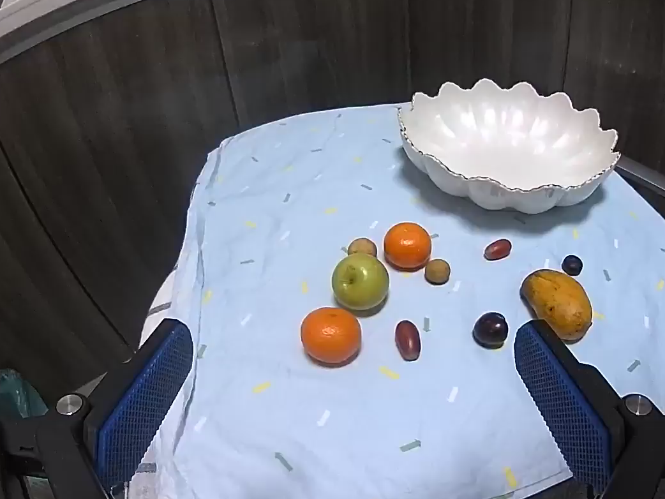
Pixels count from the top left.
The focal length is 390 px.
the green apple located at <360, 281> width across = 48 millimetres.
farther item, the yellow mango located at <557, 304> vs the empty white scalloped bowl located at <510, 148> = The empty white scalloped bowl.
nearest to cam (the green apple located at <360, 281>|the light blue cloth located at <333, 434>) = The light blue cloth.
